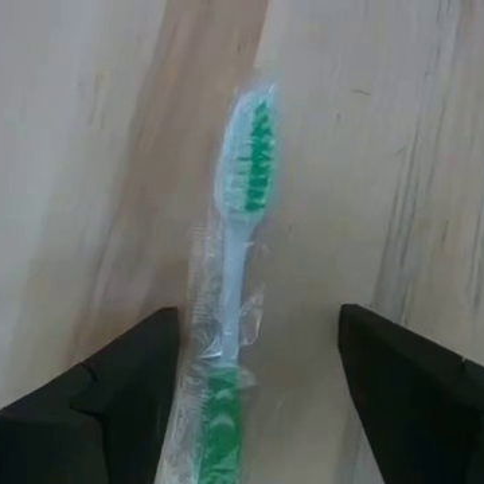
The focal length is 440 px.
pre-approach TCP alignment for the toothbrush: Left: 0.4 centimetres; up: 4.1 centimetres
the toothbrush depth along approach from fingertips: 0.5 centimetres
